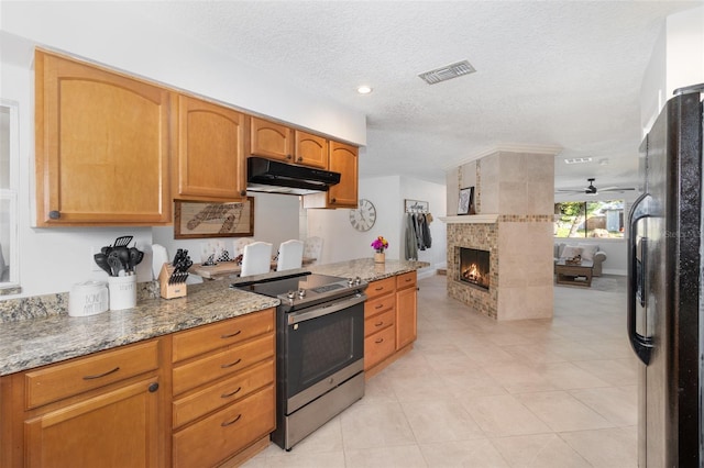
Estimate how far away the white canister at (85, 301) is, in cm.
156.7
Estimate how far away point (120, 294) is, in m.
1.653
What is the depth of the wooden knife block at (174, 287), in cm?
189.3
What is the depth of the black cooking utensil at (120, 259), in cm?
169.1
